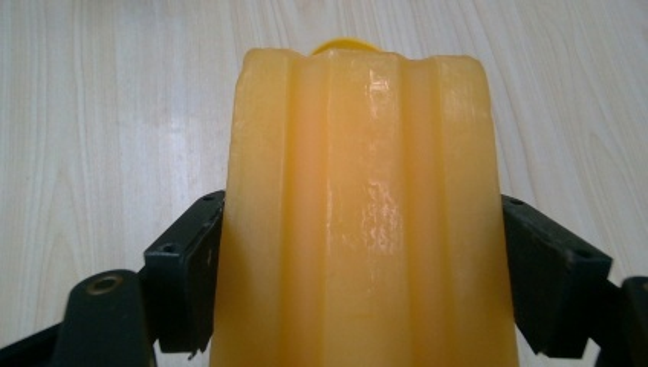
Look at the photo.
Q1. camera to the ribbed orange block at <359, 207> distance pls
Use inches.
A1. Maybe 3.1 inches.

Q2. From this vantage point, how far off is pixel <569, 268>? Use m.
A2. It's about 0.062 meters away.

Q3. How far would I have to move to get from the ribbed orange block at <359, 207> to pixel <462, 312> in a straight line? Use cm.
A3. The distance is about 3.3 centimeters.

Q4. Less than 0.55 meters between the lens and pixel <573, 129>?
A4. yes

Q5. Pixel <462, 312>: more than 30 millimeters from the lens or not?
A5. yes

